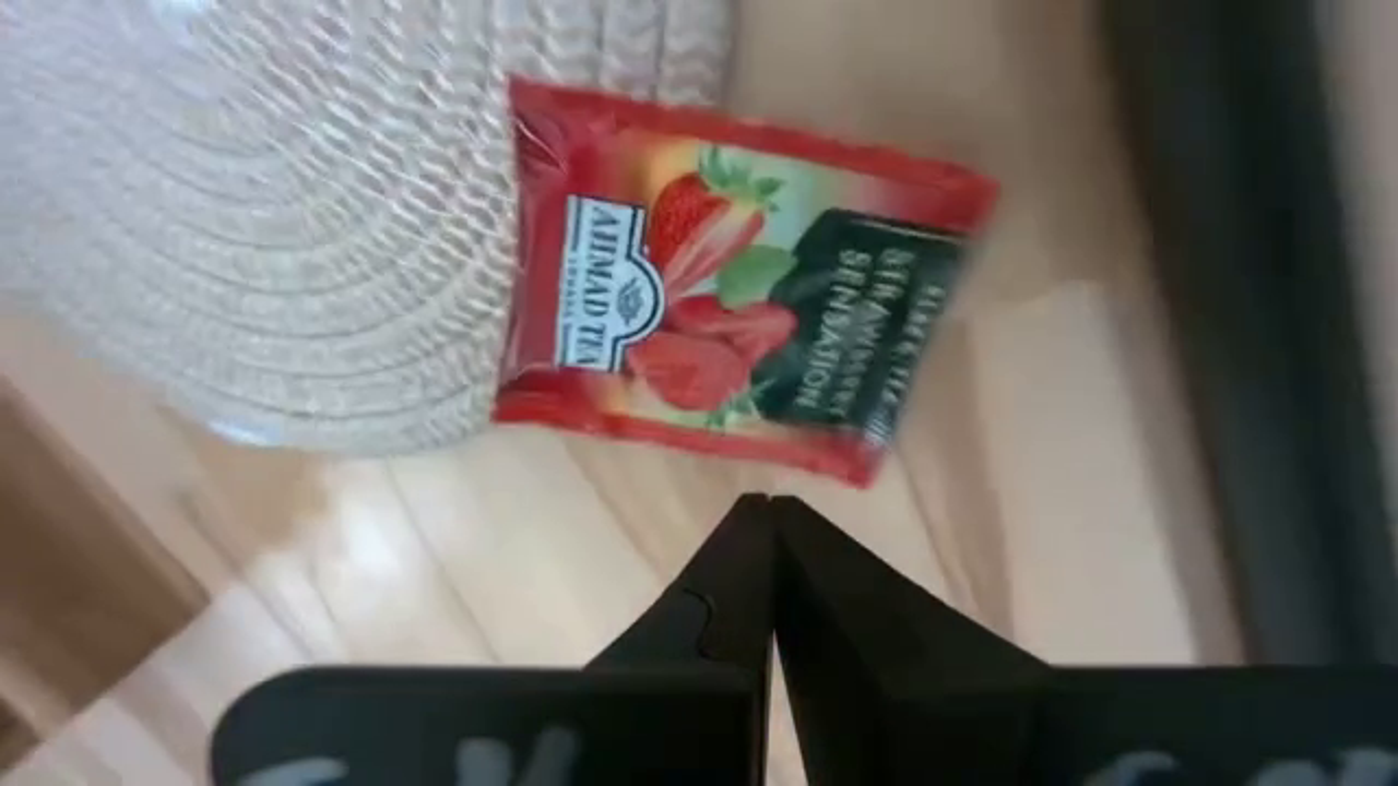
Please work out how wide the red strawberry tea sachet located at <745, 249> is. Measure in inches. 2.8 inches.
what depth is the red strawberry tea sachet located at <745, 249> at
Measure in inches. 4.5 inches.
